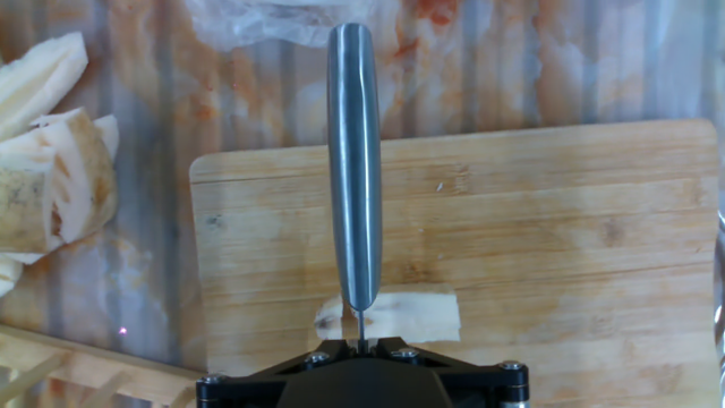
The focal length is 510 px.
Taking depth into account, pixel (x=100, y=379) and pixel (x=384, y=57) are 281 millimetres apart.
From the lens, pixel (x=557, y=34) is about 338 millimetres away.
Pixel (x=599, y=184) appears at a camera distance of 329 millimetres.
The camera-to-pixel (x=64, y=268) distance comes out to 345 millimetres.
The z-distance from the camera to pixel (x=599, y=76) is 340 millimetres.
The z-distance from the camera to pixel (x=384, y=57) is 337 millimetres.
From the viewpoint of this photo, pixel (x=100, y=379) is 335 millimetres away.
